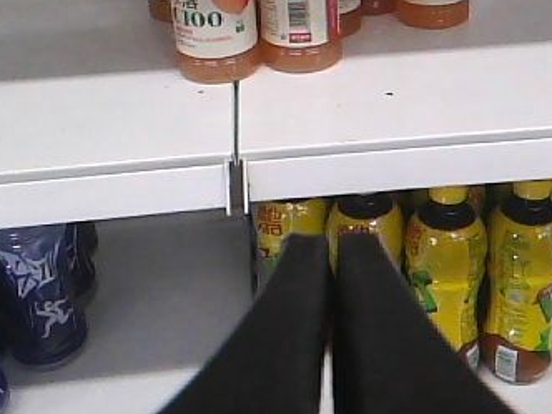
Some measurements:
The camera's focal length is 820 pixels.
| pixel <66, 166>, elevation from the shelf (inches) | 0 |
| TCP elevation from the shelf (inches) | 8 |
